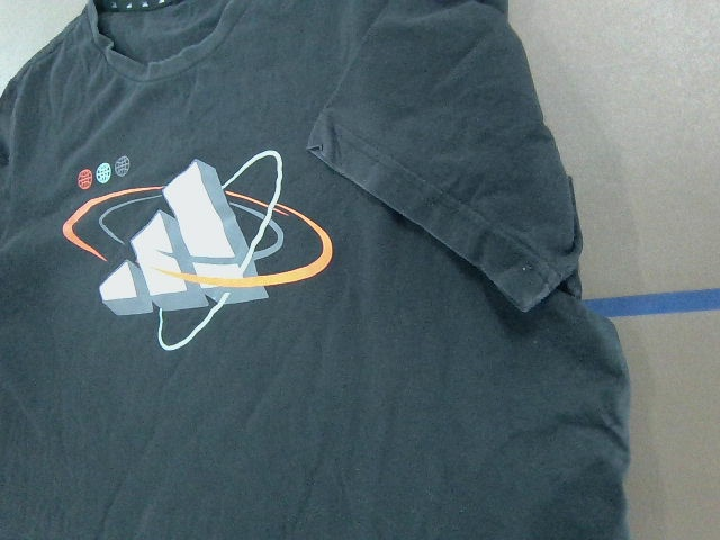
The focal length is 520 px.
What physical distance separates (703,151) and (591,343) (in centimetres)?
10.9

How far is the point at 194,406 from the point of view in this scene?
14.37 inches

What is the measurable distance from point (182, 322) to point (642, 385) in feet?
0.982

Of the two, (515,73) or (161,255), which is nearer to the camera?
(515,73)

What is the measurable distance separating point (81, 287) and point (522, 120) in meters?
0.371

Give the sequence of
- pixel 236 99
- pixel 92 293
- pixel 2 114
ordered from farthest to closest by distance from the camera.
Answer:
pixel 2 114 → pixel 92 293 → pixel 236 99

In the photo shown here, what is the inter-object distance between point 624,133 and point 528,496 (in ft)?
0.634

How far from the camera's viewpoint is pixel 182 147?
0.407 metres

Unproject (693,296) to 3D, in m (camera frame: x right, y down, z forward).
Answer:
(0.158, 0.013, 0.247)

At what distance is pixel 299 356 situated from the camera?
0.334 metres

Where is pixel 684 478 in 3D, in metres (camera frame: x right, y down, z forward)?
(0.149, 0.097, 0.239)

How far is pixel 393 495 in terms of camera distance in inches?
11.53

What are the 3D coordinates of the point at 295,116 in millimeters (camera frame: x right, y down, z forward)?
(-46, -106, 364)

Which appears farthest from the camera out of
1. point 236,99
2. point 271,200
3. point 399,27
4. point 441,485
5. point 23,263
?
point 23,263

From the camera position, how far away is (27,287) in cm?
46.6

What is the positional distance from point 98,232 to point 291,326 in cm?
21.1

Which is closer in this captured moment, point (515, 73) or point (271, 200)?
point (515, 73)

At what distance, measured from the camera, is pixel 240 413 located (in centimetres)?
34.7

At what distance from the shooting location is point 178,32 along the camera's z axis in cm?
42.2

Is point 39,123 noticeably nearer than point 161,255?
No

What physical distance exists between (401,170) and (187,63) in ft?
0.711

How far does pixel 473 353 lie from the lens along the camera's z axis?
28.6 cm

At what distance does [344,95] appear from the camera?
338 mm
